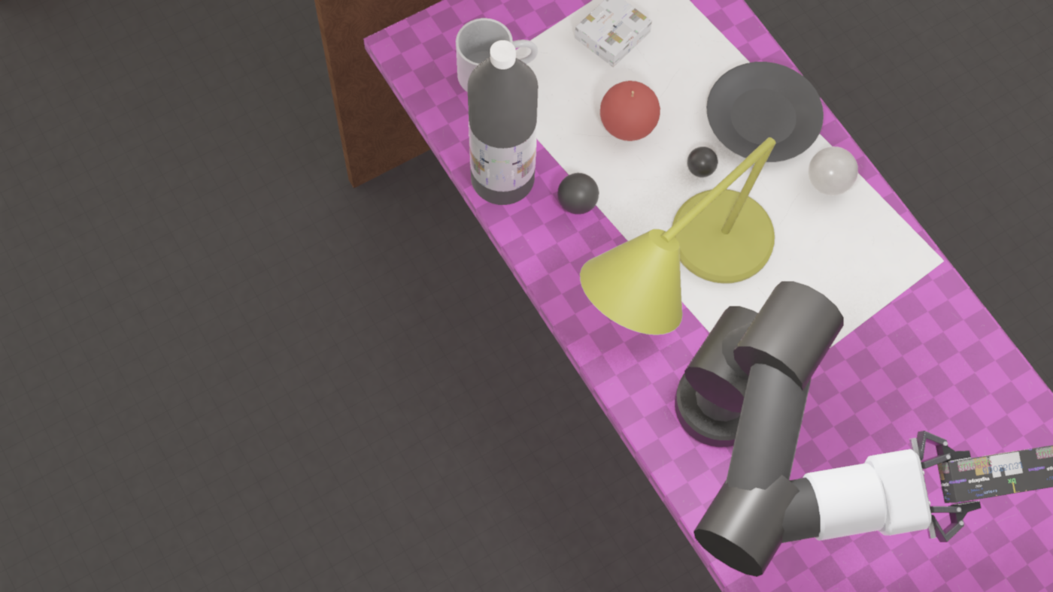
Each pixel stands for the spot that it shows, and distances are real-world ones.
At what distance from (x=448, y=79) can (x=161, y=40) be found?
101.2 centimetres

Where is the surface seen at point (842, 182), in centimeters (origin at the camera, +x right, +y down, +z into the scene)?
(42.3, -15.2, 205.5)

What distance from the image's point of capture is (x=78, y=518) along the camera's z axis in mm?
2577

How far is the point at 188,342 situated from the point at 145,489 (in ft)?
0.901

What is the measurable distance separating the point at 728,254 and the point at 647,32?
0.370 metres

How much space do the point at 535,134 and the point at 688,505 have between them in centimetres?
51.2

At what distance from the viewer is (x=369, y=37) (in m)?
2.200

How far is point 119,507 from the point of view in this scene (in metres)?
2.586

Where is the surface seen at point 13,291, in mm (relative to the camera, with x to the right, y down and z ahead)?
(-919, -9, 2747)

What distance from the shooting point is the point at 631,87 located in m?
2.083

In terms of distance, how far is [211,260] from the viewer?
2.778 metres

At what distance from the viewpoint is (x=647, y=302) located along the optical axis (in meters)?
1.809

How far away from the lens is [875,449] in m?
1.955

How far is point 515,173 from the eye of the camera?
2016 millimetres

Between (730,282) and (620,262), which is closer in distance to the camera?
(620,262)

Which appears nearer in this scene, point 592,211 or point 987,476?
point 987,476

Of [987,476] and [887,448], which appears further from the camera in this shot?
[887,448]

